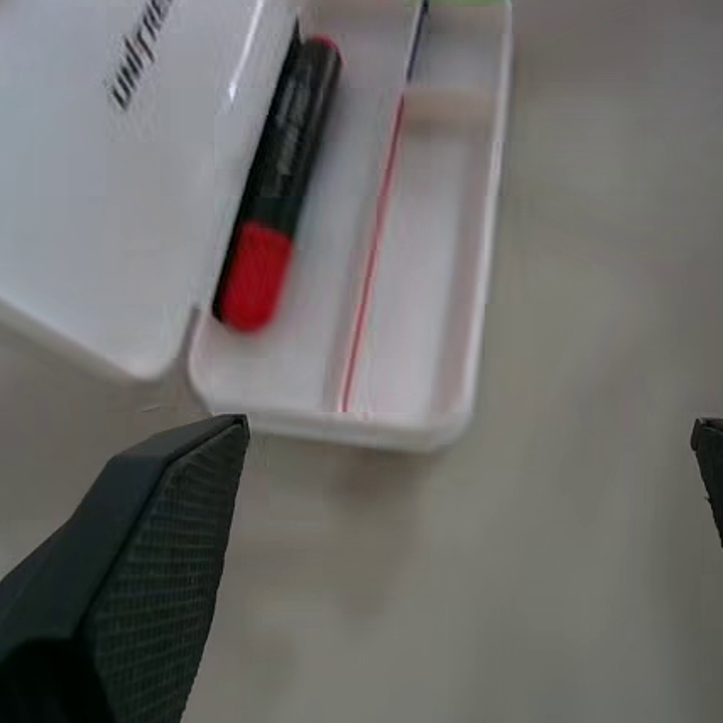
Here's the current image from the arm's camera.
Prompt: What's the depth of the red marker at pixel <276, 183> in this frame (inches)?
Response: Approximately 8.9 inches.

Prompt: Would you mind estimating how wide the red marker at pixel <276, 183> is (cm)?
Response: About 1.9 centimetres across.

